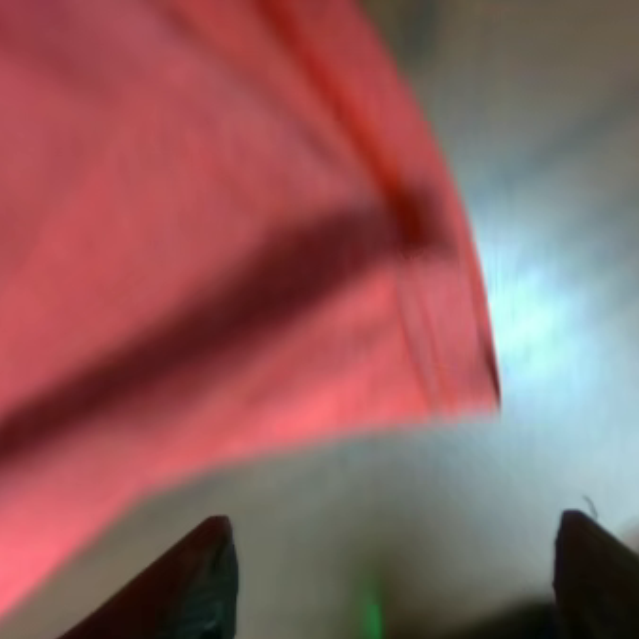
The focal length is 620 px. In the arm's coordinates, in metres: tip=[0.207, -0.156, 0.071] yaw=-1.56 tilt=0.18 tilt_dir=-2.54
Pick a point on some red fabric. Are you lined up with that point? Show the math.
Red fabric: at (138, 282)
Spot straight below the gripper: (362, 295)
Gap right in the picture: about -0.058 m
Gap up in the picture: about 0.006 m
Picture right, in the arm's axes = (cos(yaw), sin(yaw)) = (cos(-1.56), sin(-1.56)) = (0.011, -1.000)
Picture up, in the arm's axes = (-sin(yaw), cos(yaw)) = (1.000, 0.011)
Move = gap right * picture right + gap up * picture up = -0.058 * (0.011, -1.000) + 0.006 * (1.000, 0.011) = (0.005, 0.058) m
Target = tip + move = (0.207, -0.156) + (0.005, 0.058) = (0.212, -0.098) m
Distance to move = sqrt(0.005^2 + 0.058^2) = 0.058 m
Lined up (within 0.02 m)? 0.058 >= 0.02, so no
